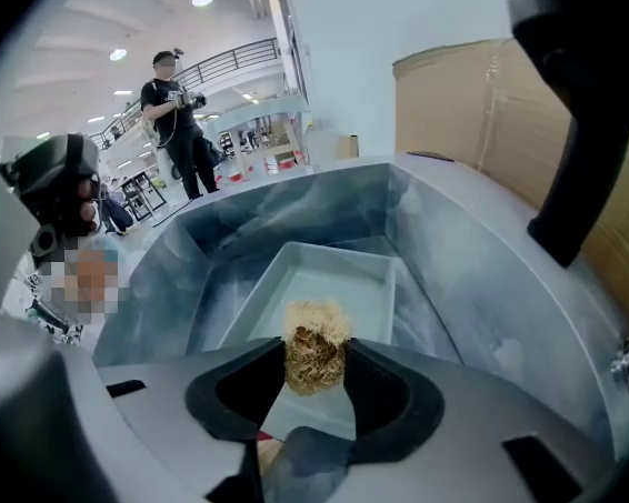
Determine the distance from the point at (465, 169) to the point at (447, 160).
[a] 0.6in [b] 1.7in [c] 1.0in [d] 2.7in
b

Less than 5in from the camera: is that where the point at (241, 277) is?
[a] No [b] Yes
a

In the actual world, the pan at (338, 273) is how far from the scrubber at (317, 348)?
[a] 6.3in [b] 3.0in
a

